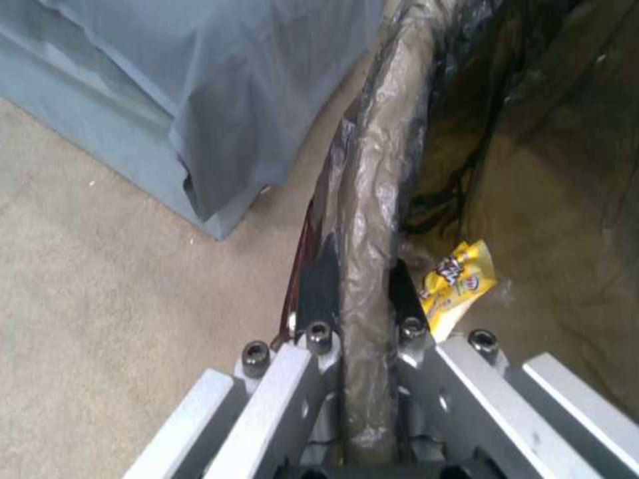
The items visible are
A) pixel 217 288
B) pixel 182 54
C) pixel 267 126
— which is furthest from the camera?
pixel 217 288

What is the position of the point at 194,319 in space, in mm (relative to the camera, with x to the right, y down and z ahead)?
(-187, 87, 490)

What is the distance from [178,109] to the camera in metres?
0.320

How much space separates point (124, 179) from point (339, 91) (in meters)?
0.477

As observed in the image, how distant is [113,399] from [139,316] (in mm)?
92

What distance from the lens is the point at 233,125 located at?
1.200 feet

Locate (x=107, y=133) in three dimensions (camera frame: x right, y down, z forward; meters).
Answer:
(-0.323, -0.127, 0.494)

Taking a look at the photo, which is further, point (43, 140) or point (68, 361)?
point (43, 140)

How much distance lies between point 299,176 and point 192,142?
1.062 ft

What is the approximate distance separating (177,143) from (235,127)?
0.224 ft

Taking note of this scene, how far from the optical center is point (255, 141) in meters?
0.407

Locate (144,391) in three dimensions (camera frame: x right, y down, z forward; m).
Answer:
(-0.235, 0.150, 0.436)

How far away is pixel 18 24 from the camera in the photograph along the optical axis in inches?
15.14

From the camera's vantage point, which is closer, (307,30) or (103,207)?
(307,30)

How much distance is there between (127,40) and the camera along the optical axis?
1.035 ft

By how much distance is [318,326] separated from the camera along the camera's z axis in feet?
0.341

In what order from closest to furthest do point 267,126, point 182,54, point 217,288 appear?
point 182,54, point 267,126, point 217,288

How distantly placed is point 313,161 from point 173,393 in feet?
1.319

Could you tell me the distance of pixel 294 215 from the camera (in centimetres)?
59.4

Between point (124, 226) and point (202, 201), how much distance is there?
23.6cm

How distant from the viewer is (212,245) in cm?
55.3

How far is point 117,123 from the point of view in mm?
460
